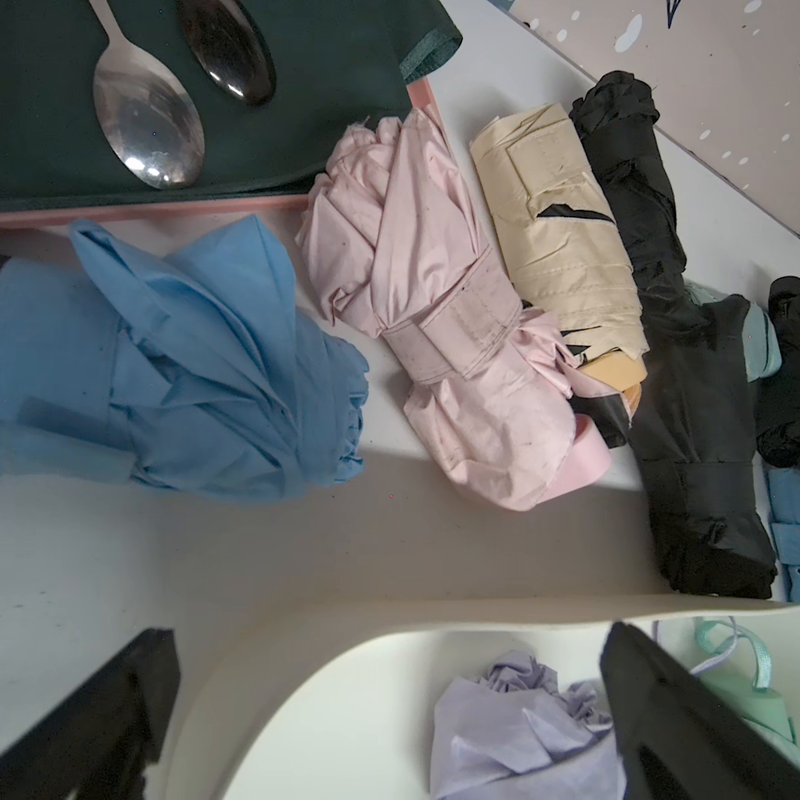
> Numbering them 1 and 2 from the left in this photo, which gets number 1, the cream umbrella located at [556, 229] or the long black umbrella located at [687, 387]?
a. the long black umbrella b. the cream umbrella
b.
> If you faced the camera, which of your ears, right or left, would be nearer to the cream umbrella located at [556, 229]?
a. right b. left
b.
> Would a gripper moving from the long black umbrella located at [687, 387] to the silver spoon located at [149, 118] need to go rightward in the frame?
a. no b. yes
a.
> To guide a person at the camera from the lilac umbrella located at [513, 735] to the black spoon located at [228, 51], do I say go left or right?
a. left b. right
a.
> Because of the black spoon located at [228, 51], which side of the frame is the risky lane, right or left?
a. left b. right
a.
